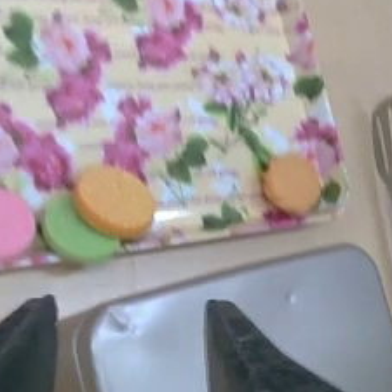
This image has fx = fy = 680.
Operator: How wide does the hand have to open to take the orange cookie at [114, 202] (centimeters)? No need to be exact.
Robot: roughly 5cm
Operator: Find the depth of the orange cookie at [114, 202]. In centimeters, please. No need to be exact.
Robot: roughly 37cm
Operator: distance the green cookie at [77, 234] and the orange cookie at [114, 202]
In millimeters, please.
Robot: roughly 27mm
